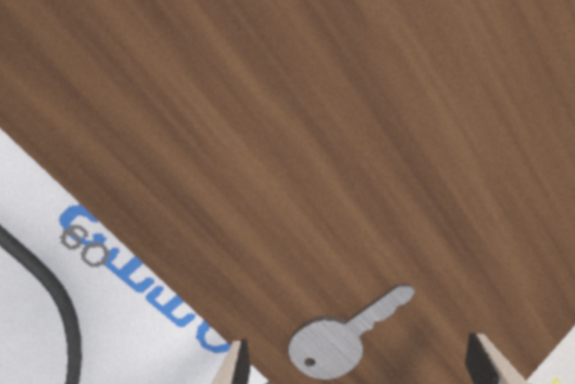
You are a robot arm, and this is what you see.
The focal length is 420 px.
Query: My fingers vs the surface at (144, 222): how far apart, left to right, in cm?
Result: 6.4 cm left
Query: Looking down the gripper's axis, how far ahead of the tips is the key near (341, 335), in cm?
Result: ~1.7 cm
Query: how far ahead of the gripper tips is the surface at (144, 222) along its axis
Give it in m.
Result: ~0.020 m
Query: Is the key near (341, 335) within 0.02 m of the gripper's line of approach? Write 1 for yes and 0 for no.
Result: 1
